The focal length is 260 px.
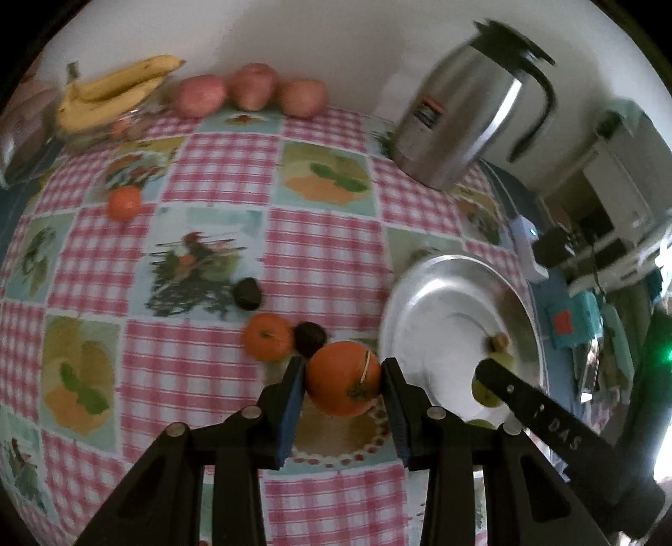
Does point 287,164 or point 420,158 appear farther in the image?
point 420,158

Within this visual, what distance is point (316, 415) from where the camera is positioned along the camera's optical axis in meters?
0.186

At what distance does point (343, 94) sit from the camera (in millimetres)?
329

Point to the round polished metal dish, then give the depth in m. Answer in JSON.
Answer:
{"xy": [458, 269], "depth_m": 0.259}

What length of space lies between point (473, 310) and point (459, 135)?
216mm

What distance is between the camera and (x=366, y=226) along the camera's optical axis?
10.45 inches

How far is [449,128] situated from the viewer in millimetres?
245

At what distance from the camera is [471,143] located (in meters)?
0.255

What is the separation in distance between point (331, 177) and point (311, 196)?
0.134 ft

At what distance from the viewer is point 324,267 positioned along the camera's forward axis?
0.767 ft

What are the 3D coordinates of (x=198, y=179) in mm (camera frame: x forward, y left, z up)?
(227, 153, 125)

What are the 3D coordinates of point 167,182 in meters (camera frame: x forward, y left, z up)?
(0.215, 0.187, 0.122)

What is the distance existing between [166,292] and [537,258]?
1.563 ft

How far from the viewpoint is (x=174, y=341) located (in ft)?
0.566

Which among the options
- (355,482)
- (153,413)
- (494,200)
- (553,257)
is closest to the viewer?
(153,413)

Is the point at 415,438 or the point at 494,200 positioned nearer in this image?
the point at 415,438

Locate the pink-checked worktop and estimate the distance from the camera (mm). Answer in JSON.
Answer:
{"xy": [324, 235], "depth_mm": 246}

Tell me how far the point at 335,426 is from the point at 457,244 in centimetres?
25.5

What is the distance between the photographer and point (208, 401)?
16.5cm
